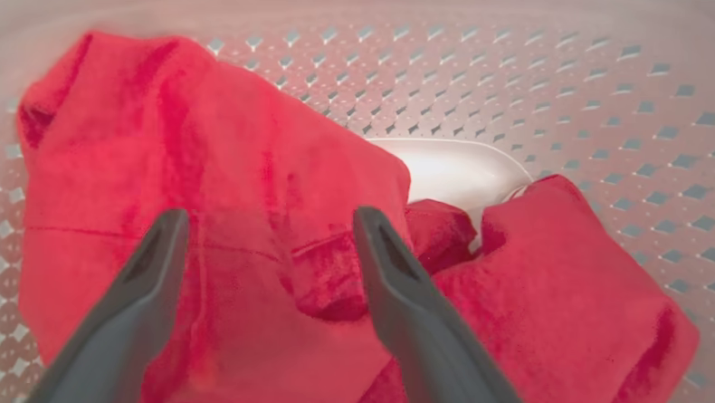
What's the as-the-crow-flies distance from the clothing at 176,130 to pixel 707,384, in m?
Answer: 0.213 metres
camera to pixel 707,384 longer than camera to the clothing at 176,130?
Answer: yes
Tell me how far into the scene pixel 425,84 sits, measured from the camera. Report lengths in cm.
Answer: 17.8 centimetres
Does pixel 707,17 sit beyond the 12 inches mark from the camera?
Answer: no
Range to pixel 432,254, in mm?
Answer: 202 millimetres
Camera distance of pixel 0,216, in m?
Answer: 0.129 metres
